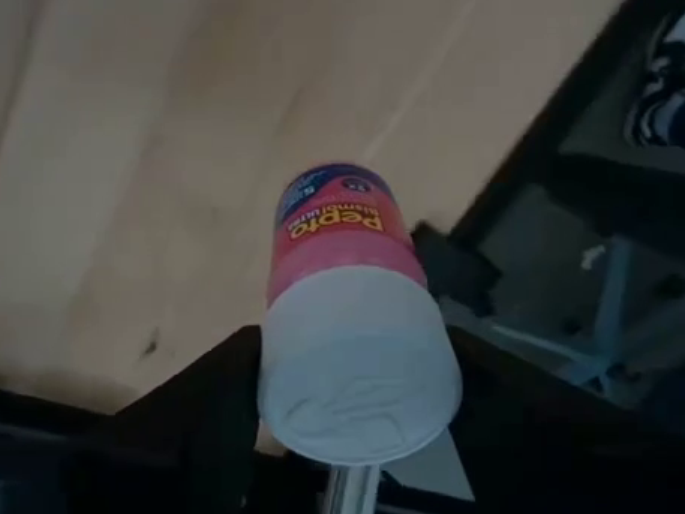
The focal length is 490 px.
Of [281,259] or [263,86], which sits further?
[263,86]

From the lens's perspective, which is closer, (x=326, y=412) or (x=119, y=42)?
(x=326, y=412)

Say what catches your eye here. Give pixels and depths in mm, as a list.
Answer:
- pink medicine bottle (345, 252): 97 mm

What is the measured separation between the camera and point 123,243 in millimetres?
212

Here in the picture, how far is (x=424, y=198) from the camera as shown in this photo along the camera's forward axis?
0.24 metres

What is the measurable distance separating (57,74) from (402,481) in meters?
0.34

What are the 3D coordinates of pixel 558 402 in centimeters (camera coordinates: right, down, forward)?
(3.1, 2.1, 7.1)

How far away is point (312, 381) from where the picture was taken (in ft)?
0.28

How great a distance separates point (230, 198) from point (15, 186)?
87 millimetres

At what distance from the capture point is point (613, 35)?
0.22m

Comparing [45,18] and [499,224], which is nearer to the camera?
[45,18]

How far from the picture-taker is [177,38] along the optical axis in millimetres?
177

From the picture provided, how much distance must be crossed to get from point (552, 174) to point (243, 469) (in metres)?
0.22

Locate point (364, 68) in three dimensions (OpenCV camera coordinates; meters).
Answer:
(0.009, -0.077, 0.201)

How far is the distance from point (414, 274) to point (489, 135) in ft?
0.51

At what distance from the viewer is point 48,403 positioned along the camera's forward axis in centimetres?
24.4

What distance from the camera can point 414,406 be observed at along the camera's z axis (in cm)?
8.7

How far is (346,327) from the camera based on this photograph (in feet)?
0.28
